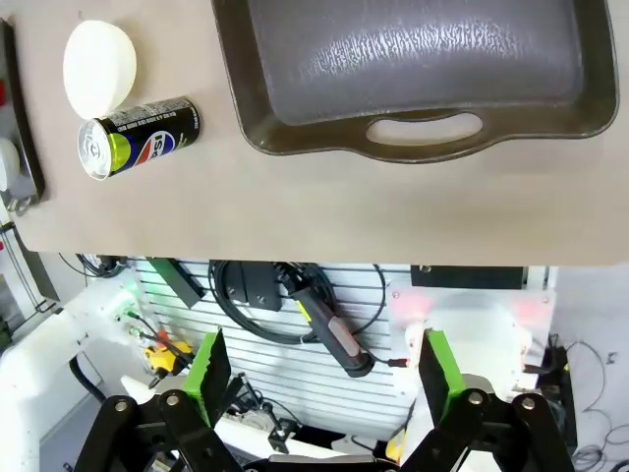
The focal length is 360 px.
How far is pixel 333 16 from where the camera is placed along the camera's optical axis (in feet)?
0.871

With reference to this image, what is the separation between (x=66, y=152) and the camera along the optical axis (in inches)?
21.20

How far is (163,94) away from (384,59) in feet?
0.896

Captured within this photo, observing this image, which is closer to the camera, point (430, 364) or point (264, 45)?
point (430, 364)

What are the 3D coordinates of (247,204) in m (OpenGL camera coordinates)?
(-0.080, 0.047, -0.409)

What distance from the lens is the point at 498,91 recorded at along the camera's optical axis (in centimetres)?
24.2

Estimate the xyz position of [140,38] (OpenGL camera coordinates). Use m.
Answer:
(-0.221, 0.259, -0.360)

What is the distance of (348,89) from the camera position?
29.4 centimetres

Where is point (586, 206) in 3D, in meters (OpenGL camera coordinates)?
(0.239, 0.034, -0.250)

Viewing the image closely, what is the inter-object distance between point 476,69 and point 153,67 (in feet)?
1.190

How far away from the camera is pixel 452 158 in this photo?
0.280 metres

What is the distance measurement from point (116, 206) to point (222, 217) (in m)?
0.238

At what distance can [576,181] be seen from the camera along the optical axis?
0.245m

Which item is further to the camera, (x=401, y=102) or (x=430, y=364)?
(x=401, y=102)

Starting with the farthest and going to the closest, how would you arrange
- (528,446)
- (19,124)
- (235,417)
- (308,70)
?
1. (235,417)
2. (19,124)
3. (308,70)
4. (528,446)

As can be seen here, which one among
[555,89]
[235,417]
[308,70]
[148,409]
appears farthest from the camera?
[235,417]

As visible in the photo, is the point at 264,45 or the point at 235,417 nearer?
the point at 264,45

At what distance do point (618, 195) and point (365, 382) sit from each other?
583 mm

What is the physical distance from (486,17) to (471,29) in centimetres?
1.7

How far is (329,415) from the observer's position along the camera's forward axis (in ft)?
2.618

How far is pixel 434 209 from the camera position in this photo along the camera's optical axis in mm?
317

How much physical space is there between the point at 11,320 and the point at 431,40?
4.128 m

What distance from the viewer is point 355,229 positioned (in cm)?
36.5
